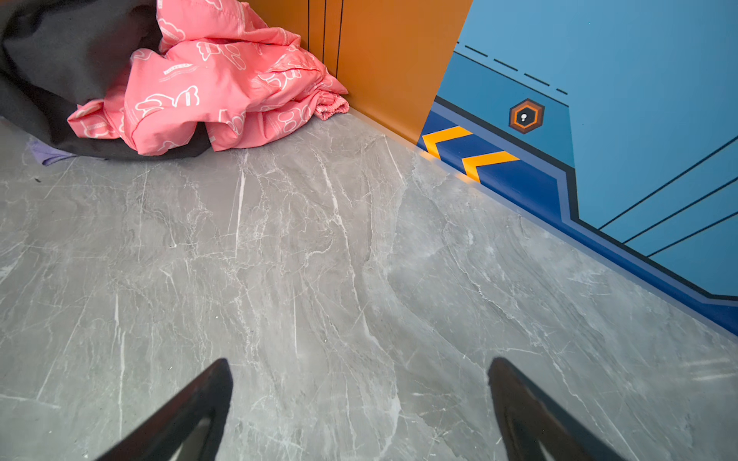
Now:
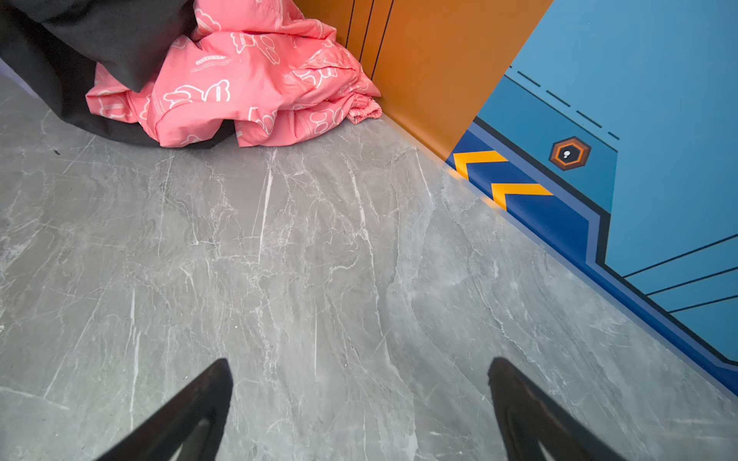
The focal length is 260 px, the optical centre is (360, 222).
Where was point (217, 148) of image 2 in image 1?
[190, 158]
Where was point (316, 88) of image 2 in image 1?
[282, 89]
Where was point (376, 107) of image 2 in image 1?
[343, 102]
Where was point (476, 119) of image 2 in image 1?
[437, 98]
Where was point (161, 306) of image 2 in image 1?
[144, 306]
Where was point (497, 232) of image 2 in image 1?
[470, 203]
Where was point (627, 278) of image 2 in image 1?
[602, 229]
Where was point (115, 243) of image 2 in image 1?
[96, 254]
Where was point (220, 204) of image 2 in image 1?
[195, 208]
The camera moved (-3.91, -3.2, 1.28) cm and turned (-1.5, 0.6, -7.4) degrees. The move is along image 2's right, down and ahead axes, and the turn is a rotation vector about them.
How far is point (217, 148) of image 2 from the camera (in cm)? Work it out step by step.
In image 1: (190, 158)
Lens distortion: small
With the camera's turn undone = (190, 158) rotated by (1.5, -0.6, 7.4) degrees = (195, 128)
Parallax in x = 195 − 217 = -22 px
Pixels from centre = 195 − 360 = -165 px
Depth = (focal length × move right − pixels from centre × move ahead) / parallax = (260 × (-3.91) − (-165) × 1.28) / (-22) = (-1016.6 − (-211.2)) / (-22) = -805.4 / (-22) = 36.6 cm
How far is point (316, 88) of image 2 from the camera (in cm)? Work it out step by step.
In image 1: (282, 89)
Lens distortion: small, but non-square pixels can throw off triangulation
Depth by eye ≈ 35.7 cm
